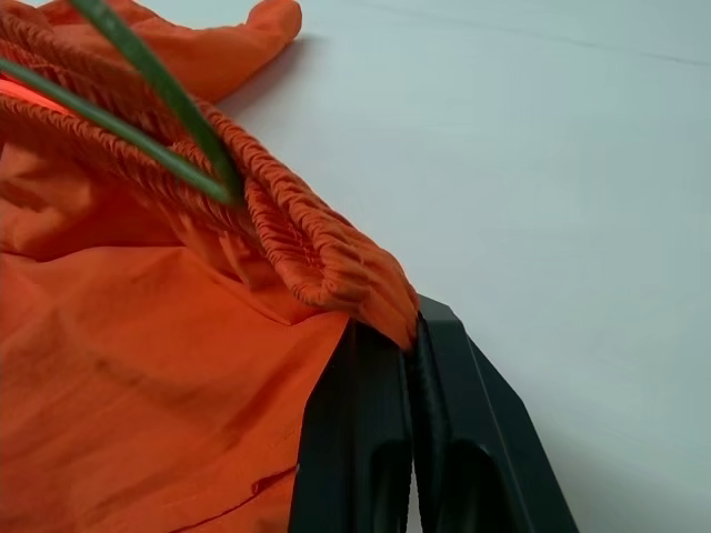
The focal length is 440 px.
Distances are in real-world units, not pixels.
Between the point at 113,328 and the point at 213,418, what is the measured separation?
0.176 feet

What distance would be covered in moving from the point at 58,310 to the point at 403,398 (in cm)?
15.3

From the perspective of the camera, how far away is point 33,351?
0.158 metres

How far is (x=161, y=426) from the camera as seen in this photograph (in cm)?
13.9

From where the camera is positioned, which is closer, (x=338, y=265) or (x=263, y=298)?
(x=338, y=265)

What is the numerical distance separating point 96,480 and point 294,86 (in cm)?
23.9

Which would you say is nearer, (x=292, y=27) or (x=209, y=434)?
(x=209, y=434)

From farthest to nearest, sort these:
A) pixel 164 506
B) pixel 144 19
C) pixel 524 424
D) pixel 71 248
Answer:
pixel 144 19
pixel 71 248
pixel 164 506
pixel 524 424

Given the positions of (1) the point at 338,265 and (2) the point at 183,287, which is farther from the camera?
(2) the point at 183,287

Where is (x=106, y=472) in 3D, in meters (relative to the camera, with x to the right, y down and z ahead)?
(-0.078, 0.066, 0.137)

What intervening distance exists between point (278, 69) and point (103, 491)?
259mm

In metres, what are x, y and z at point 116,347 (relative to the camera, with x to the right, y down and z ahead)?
(-0.082, 0.029, 0.152)

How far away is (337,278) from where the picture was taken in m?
0.068

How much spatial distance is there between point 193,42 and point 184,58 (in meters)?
0.010

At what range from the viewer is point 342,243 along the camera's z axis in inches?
2.81

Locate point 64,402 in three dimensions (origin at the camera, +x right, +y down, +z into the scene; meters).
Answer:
(-0.100, 0.048, 0.150)

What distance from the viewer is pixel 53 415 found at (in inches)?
5.85

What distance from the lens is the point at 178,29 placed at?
0.241 meters

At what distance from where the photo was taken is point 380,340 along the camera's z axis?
0.226ft

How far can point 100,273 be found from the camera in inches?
6.45

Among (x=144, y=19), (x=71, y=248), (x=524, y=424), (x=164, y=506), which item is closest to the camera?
(x=524, y=424)

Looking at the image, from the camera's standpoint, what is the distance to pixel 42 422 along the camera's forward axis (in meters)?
0.148
